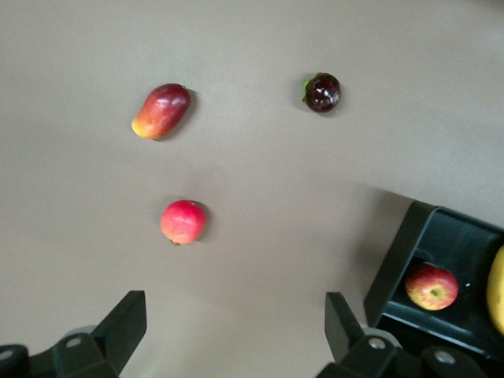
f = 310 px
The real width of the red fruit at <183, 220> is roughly 75 mm.
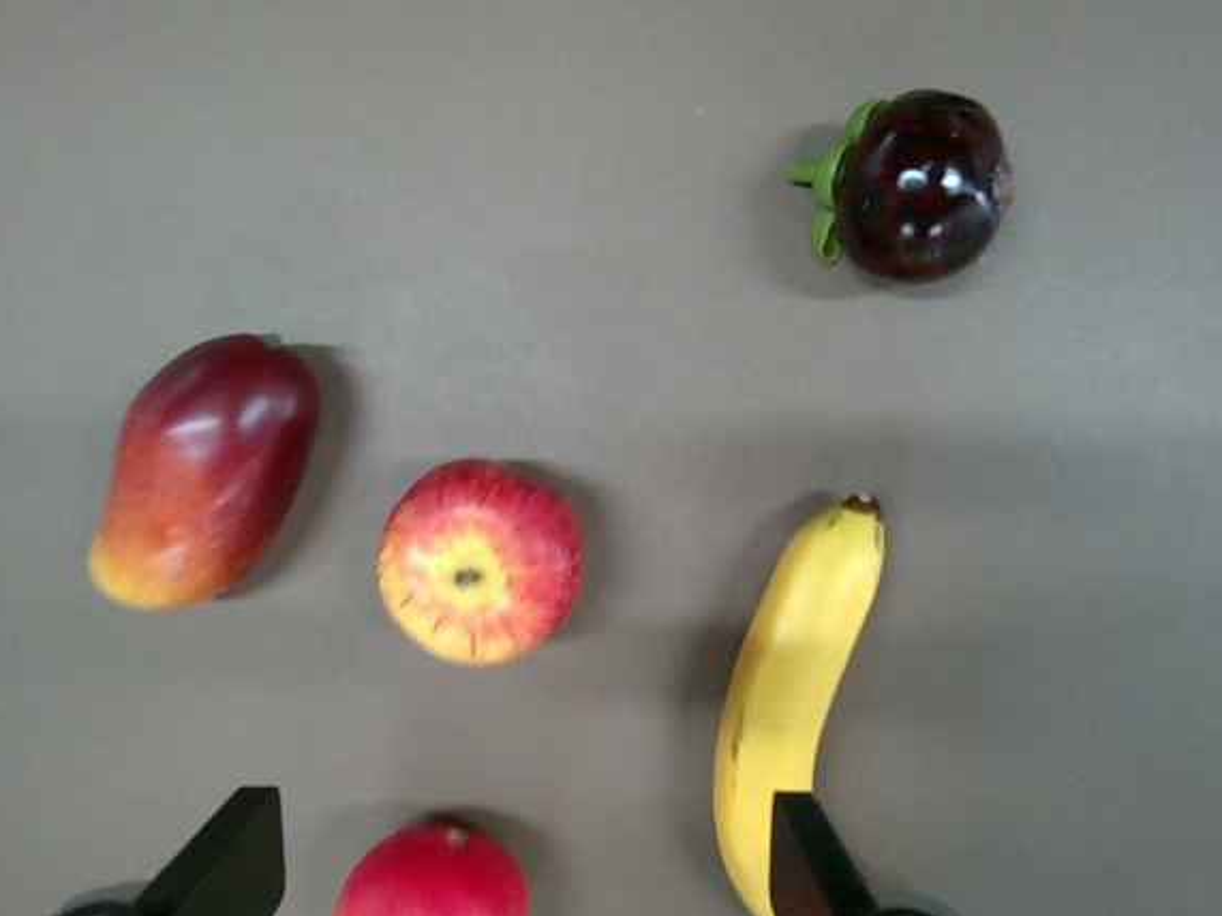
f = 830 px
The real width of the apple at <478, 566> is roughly 71 mm.
